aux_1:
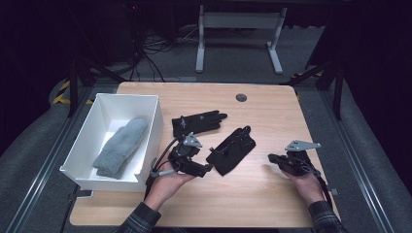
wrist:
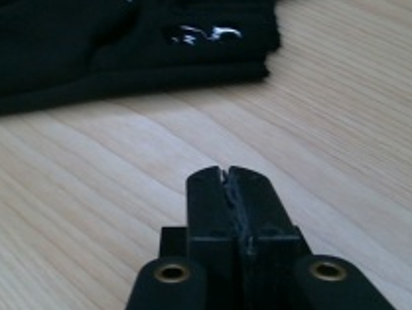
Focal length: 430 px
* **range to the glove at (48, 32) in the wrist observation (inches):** 6.6
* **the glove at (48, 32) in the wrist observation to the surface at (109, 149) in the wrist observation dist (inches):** 2.2
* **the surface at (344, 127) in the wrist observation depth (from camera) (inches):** 6.2
